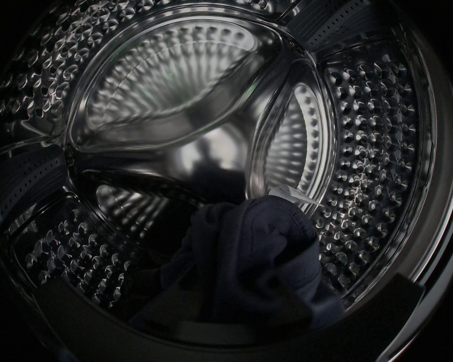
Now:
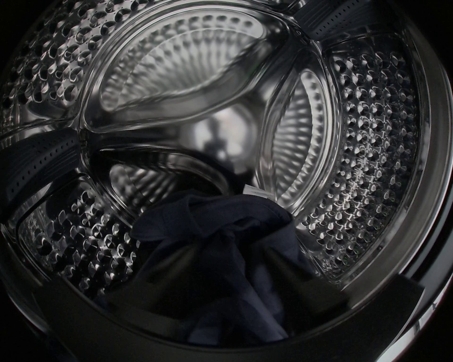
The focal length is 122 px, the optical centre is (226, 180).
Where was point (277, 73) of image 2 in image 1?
[269, 87]
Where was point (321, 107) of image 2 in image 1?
[316, 122]
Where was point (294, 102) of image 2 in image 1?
[288, 118]
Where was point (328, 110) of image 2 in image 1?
[323, 125]
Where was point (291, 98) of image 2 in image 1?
[285, 113]
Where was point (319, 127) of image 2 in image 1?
[314, 143]
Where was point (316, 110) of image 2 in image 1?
[311, 126]
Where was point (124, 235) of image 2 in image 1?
[111, 256]
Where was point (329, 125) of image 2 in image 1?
[324, 141]
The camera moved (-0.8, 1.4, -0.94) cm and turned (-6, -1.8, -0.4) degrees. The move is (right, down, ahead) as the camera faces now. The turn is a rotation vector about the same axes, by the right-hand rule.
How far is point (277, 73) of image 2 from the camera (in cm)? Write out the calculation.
In image 1: (269, 87)
Lens distortion: too large to triangulate
Depth ~ 12.9 cm
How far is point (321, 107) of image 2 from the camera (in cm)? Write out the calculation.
In image 1: (316, 122)
Lens distortion: too large to triangulate
Depth ~ 17.9 cm
